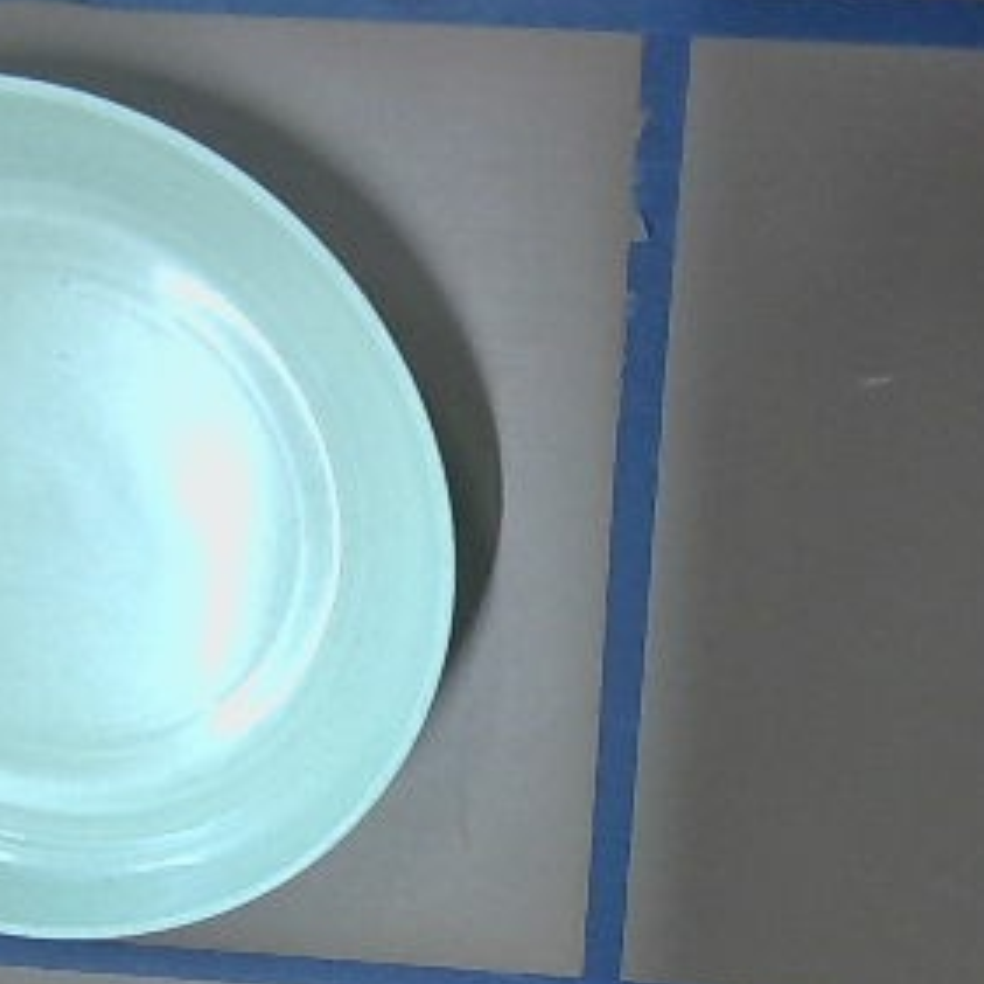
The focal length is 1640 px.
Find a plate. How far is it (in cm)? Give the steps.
Position in the image: (12, 499)
Edges: (12, 78), (12, 933)
Size in the image = 933 - 78 = 855 px
True size ≈ 19.8 cm
Distance = focal length × true size / size in the image = 1640 × 19.8 / 855 = 38.0 cm
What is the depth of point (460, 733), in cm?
39.8
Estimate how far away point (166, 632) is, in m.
0.387
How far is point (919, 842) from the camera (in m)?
0.400
